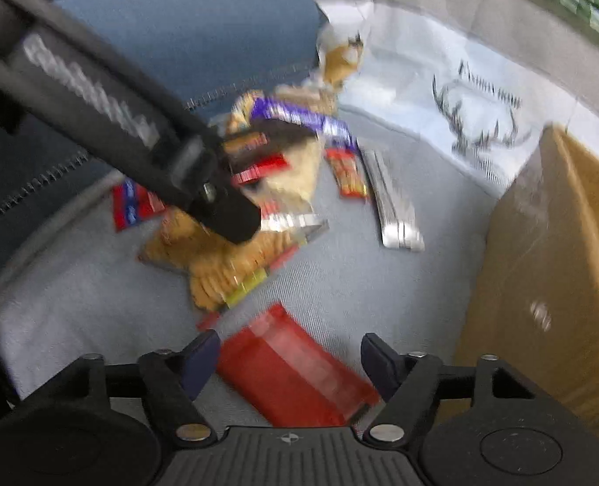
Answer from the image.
farther from camera (pixel x=423, y=106 vs the red packet at x=294, y=373) ... Pixel x=423, y=106
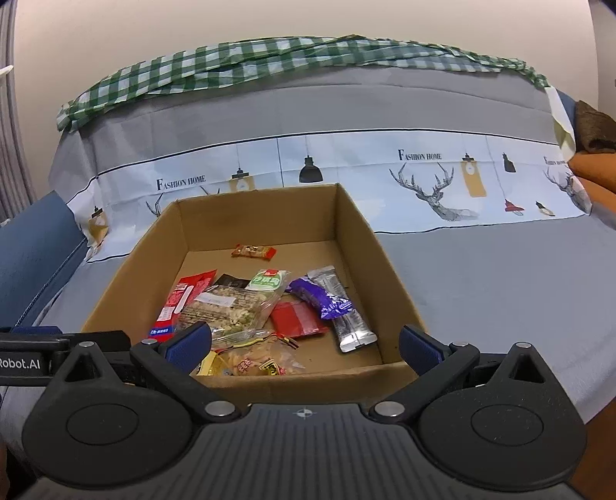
farther from camera (the silver wrapper at x=352, y=327 vs the green packet at x=268, y=281) ... The green packet
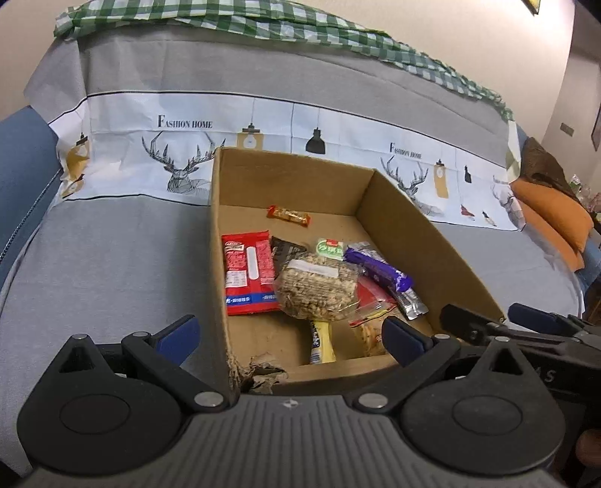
farther from camera (the purple bar at x=379, y=270 vs the small orange bar at x=289, y=216) ... The small orange bar
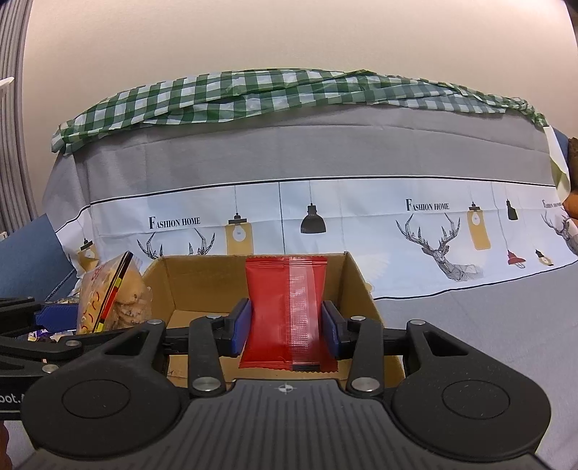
farther from camera (the red packet at x=285, y=311 vs pixel x=199, y=360) ... The red packet at x=285, y=311
